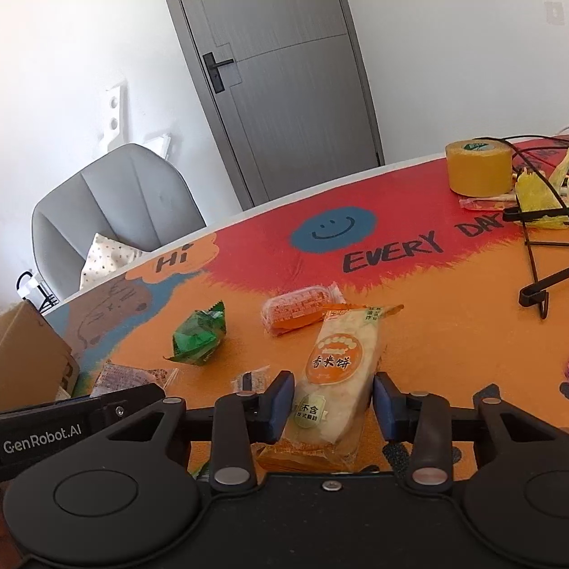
Query: Check whether the orange label located at column 335, row 357 measures more than 0.035 m from side to side.
Result: no
Query: Which is the more distant of the yellow tape roll and the green packet?
Result: yellow tape roll
Query: Calculate the distance from the orange label located at column 335, row 357 to the green packet located at column 202, row 331. In metres, please. Roughly is fine. Number only.
Result: 0.13
